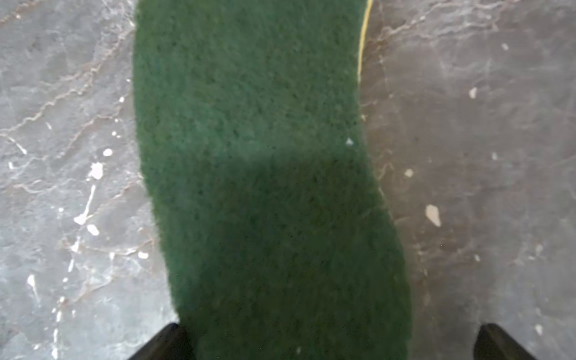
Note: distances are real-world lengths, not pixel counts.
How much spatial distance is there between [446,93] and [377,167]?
0.102ft

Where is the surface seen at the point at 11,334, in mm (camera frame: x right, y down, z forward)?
(-104, 55, 142)

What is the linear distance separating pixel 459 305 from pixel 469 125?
5.4 centimetres

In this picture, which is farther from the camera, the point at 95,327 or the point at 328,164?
the point at 95,327

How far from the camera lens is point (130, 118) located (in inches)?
4.75

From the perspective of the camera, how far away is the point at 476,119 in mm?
91

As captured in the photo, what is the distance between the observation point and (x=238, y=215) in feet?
0.304

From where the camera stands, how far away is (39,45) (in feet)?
0.417

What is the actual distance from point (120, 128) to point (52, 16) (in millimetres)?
46

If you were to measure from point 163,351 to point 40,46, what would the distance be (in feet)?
0.364

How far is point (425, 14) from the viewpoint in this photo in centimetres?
9.2

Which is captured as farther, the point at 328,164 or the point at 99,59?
the point at 99,59

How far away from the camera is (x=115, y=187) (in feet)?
0.410

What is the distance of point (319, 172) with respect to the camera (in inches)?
3.49

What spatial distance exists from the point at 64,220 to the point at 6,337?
51 mm

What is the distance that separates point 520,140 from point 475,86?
0.021 meters

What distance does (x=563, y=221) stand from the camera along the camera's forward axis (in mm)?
88

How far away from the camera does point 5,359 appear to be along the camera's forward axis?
0.473ft

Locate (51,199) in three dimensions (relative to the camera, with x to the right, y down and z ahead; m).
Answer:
(-0.086, 0.006, 0.132)

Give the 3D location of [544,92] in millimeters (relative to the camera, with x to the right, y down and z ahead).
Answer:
(79, -25, 85)

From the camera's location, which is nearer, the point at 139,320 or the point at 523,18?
the point at 523,18
